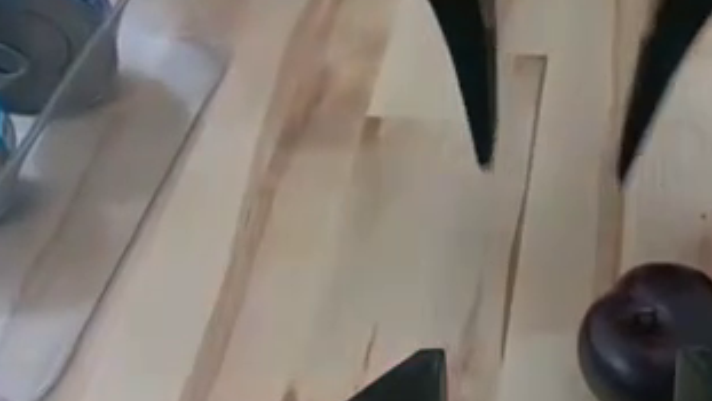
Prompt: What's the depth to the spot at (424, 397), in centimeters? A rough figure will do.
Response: roughly 9 cm

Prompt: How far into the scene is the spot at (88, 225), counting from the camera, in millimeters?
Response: roughly 393 mm

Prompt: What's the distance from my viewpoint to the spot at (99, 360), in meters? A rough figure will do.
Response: roughly 0.34 m

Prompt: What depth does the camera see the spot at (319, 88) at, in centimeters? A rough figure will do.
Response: roughly 41 cm

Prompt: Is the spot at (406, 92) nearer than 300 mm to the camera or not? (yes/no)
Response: no

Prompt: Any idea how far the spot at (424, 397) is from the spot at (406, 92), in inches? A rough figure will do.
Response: roughly 12 in

